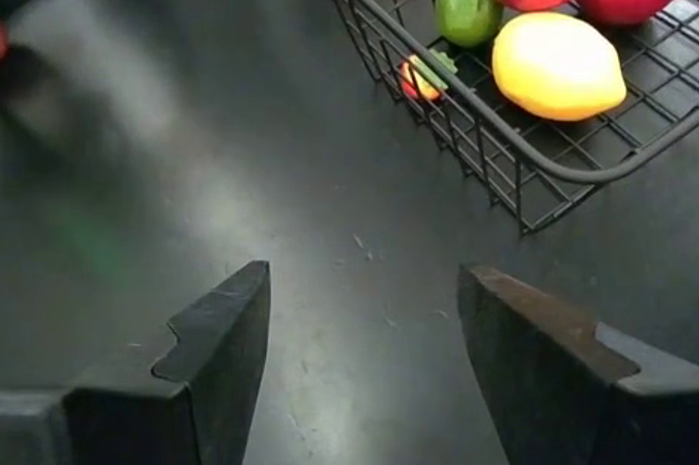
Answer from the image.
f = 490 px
**Is the straight-line separation between the green fruit @ 467,6 and the gripper's fingertips at most 10 centimeters? Write 1 for yes and 0 for no.**
0

**In which vertical direction within the image would the gripper move toward the yellow fruit @ 557,68?**
Up.

**Keeping the gripper fixed, which way in the image must the yellow fruit @ 557,68 be moved to line up with it: left or right?**
Left.

**Does a forward translation of 9.8 centimeters carry the gripper's fingertips past the point level with the yellow fruit @ 557,68? Write 1 for yes and 0 for no.**
0

